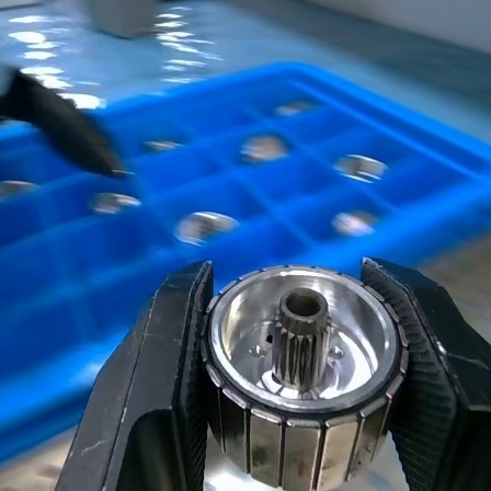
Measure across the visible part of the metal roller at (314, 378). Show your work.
Physical size: about 3.1 cm
Endpoints: (208, 378), (402, 378)
Size in pixels = 402 - 208 = 194 px
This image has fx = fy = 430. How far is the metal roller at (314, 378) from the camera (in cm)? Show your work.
Distance = focal length * physical size / size in pixels = 430 * 3.1 / 194 = 6.9 cm
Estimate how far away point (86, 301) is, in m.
0.19
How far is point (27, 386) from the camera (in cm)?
13.0
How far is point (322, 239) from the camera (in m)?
0.21
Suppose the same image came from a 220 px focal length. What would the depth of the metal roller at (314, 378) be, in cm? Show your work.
Distance = focal length * physical size / size in pixels = 220 * 3.1 / 194 = 3.5 cm
